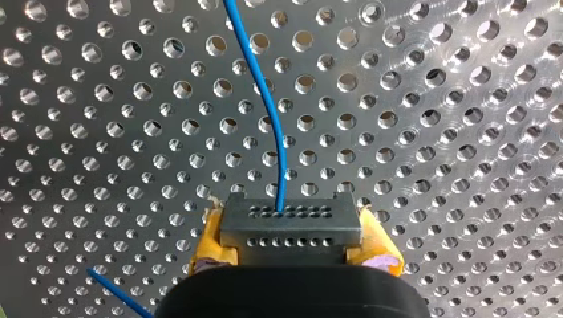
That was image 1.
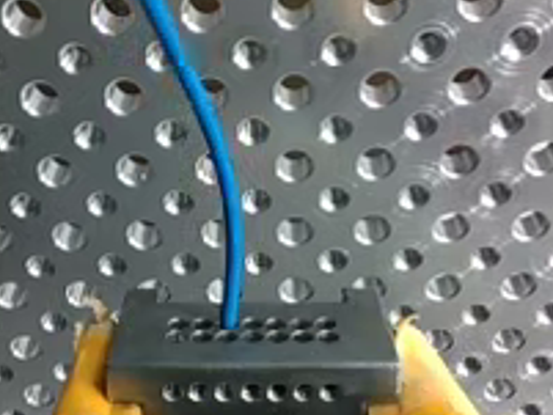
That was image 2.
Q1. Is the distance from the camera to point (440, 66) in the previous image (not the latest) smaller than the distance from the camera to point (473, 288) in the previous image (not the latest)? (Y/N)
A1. Y.

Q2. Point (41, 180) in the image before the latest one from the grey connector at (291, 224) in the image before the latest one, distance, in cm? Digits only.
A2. 17.5

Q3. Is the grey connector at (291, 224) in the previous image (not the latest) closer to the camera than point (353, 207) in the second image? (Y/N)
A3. Y.

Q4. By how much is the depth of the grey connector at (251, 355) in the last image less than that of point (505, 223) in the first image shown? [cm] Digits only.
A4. 10.4

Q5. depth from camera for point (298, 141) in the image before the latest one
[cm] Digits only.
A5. 20.8

